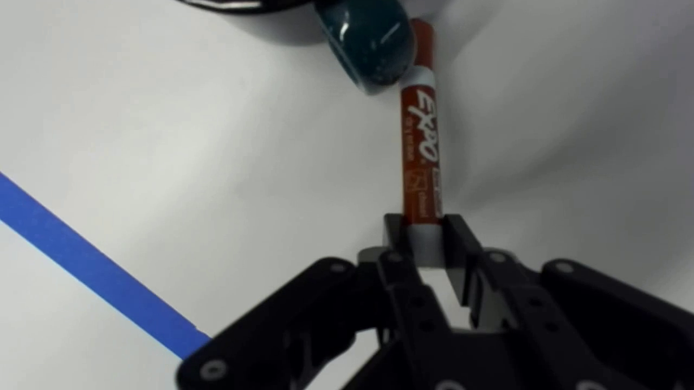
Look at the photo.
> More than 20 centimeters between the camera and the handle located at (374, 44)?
no
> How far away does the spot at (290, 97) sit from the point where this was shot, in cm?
21.4 centimeters.
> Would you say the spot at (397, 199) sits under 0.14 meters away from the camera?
no
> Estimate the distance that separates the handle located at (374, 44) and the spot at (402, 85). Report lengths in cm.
The distance is about 5.5 centimeters.
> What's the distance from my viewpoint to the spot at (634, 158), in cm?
22.3 centimeters, roughly.
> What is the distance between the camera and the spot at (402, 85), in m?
Looks like 0.186 meters.
